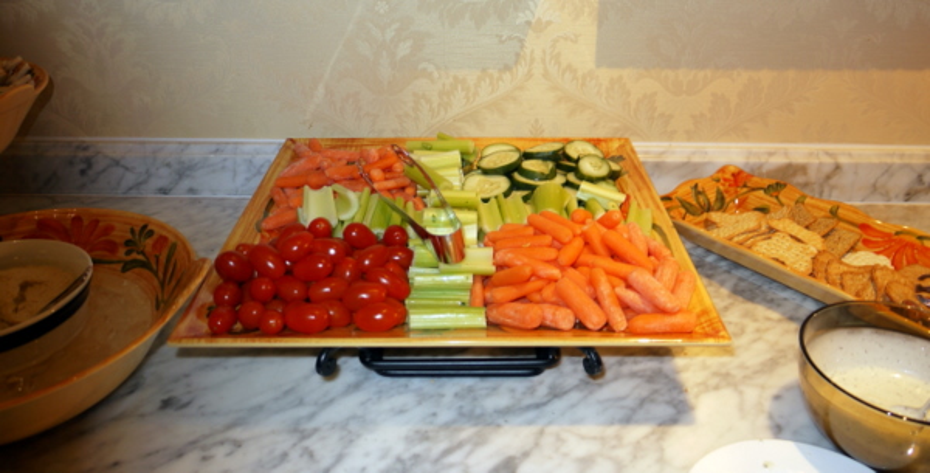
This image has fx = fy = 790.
Between the pile of baby carrots at column 585, row 276 and the celery stick at column 445, row 318, how far is it?
Answer:
Around 122 mm.
The pile of baby carrots at column 585, row 276 is how far from the camera?
Answer:
618 mm.
How much greater is the camera distance to the spot at pixel column 369, row 58 than to the pile of cherry tomatoes at column 313, row 281?
Answer:
By about 178 mm.
